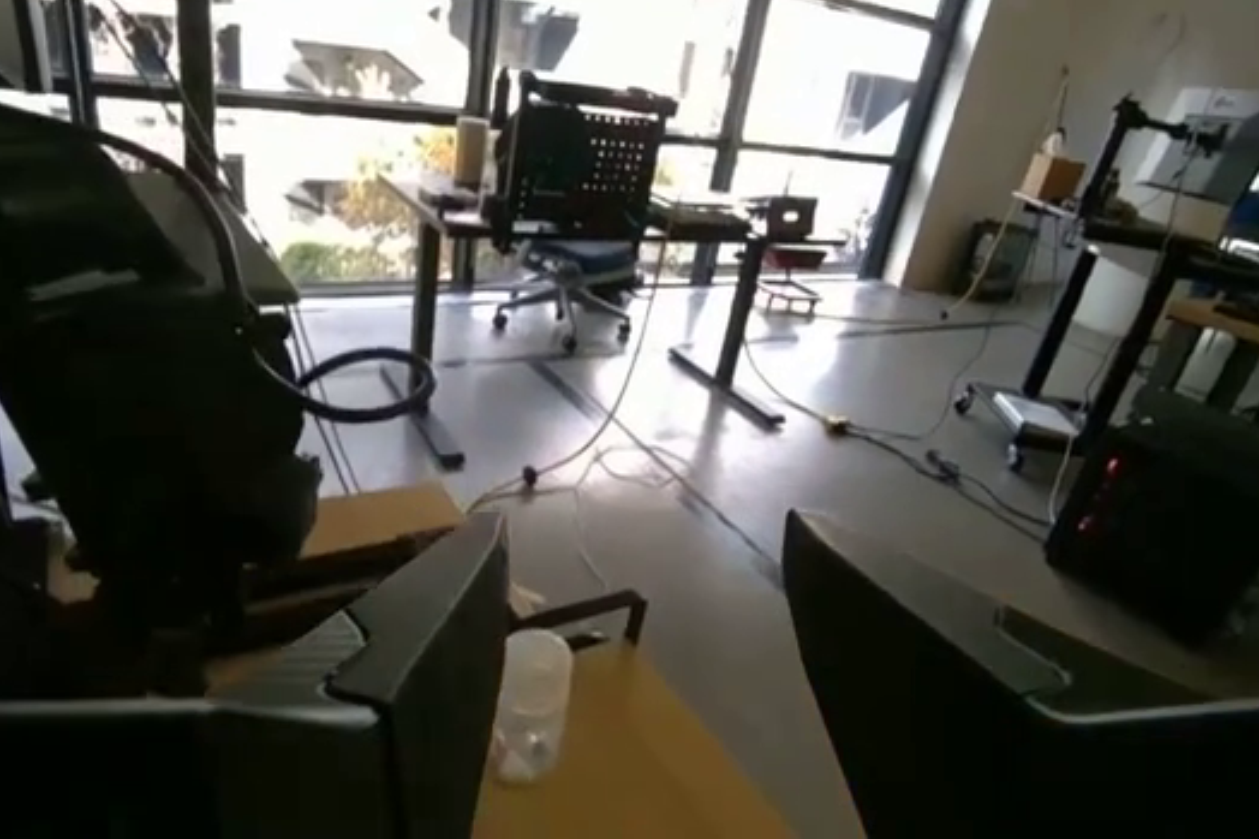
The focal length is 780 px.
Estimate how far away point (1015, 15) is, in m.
4.41
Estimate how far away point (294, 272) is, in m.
3.49
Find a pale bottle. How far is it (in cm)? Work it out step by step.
Position in the image: (529, 700)
Opposite edges: (521, 782), (544, 629)
Size in pixels = sqrt((544 - 521)^2 + (782 - 629)^2) = 155 px
Actual size ≈ 7.0 cm
Depth = focal length * actual size / size in pixels = 780 * 7.0 / 155 = 35.2 cm
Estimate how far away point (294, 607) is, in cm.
59.5
